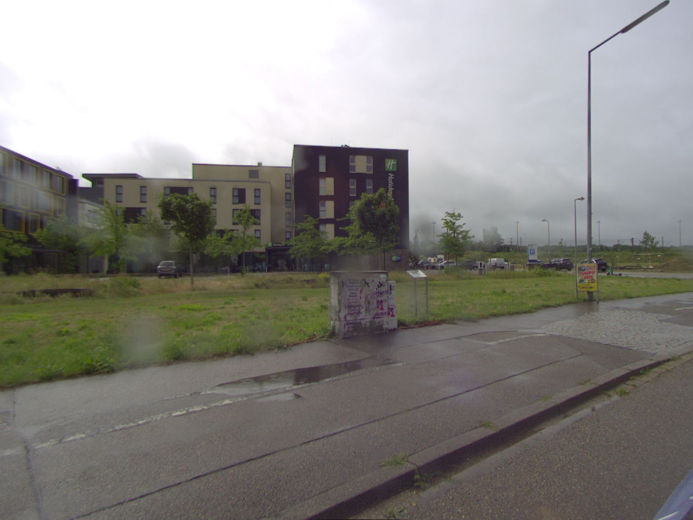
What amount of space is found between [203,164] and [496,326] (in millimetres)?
65357

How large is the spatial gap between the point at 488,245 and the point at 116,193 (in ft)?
171

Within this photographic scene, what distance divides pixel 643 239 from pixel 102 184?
85936 mm

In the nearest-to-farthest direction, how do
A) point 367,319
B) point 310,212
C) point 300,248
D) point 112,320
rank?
point 367,319 < point 112,320 < point 300,248 < point 310,212

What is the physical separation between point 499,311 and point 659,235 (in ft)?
253

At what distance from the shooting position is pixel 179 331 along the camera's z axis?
27.2 ft

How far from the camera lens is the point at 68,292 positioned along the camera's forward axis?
56.9 feet

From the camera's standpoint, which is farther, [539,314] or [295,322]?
[539,314]

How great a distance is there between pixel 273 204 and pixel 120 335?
61.8 metres

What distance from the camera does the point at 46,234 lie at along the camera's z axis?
157 feet

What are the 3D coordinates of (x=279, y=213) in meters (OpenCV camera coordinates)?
(-10.56, -7.13, 68.67)

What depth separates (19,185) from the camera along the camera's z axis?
195 feet

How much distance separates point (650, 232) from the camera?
70733 mm

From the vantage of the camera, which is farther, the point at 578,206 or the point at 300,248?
the point at 300,248

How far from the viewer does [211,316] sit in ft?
34.9

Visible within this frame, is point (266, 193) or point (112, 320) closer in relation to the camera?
point (112, 320)

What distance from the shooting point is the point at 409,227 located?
5875 centimetres

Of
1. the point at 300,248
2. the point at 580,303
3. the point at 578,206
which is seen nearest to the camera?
the point at 580,303

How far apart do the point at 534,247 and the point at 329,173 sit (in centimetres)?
2715

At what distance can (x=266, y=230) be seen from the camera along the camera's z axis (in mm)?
65343

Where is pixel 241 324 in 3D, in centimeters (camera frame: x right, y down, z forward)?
(-215, 127, 888)

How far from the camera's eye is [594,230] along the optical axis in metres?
14.2

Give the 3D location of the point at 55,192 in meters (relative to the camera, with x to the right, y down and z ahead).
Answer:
(-45.41, -10.21, 68.75)
